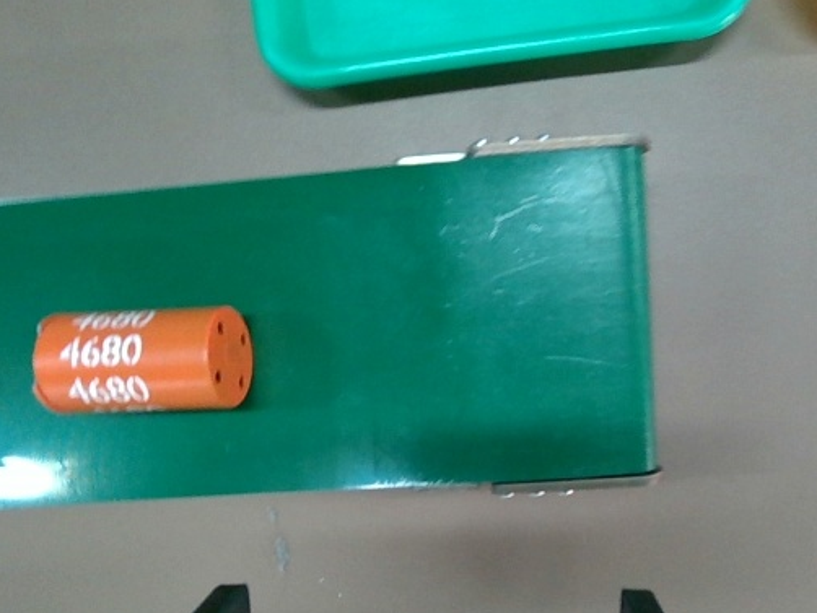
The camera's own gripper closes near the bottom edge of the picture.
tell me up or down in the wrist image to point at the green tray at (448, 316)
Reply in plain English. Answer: Shift up.
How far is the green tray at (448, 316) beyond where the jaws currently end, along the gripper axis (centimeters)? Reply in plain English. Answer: The green tray at (448, 316): 13.5 cm.
